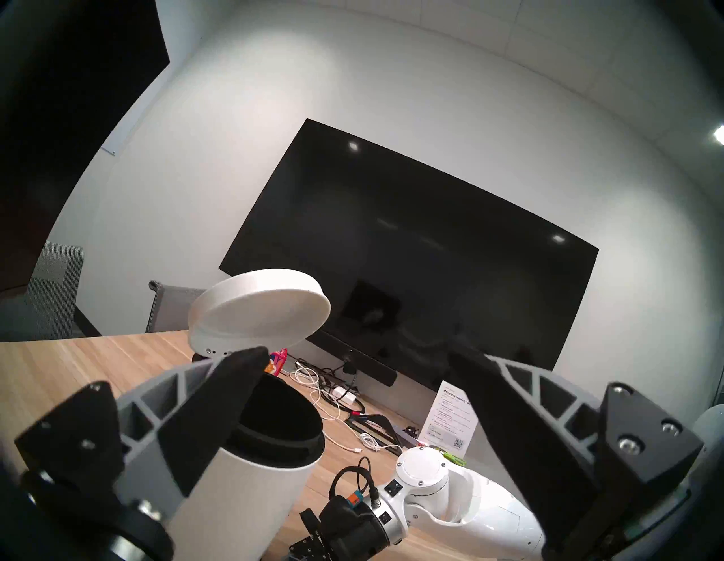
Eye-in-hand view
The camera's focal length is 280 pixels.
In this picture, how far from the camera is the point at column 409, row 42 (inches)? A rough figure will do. Approximately 64 in.
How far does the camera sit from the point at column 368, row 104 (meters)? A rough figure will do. Approximately 1.56 m.
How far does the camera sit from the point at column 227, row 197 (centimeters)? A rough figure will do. Approximately 156 cm.
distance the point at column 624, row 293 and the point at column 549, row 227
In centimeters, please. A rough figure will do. Approximately 60 cm.
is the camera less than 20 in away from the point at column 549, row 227 No.
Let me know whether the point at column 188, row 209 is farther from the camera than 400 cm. No.
